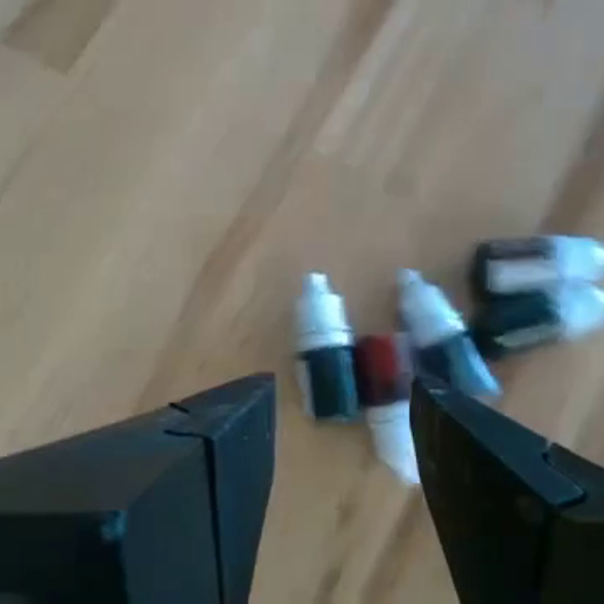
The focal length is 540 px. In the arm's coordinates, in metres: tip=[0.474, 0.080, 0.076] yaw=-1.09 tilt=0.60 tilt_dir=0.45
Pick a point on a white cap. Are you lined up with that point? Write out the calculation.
White cap: pixel (428, 312)
Where the gripper would land if lowered vertically: (331, 406)
Error right in the picture ≈ 0.032 m
Error up in the picture ≈ 0.029 m
Picture right, in the arm's axes = (cos(yaw), sin(yaw)) = (cos(-1.09), sin(-1.09)) = (0.462, -0.887)
Picture up, in the arm's axes = (-sin(yaw), cos(yaw)) = (0.887, 0.462)
Move = error right × picture right + error up × picture up = 0.032 × (0.462, -0.887) + 0.029 × (0.887, 0.462) = (0.041, -0.015) m
New position = tip + move = (0.474, 0.080) + (0.041, -0.015) = (0.515, 0.065) m
Distance to move = √(0.041² + (-0.015)²) = 0.044 m
Lined up (within 0.02 m)? 0.044 ≥ 0.02, so no
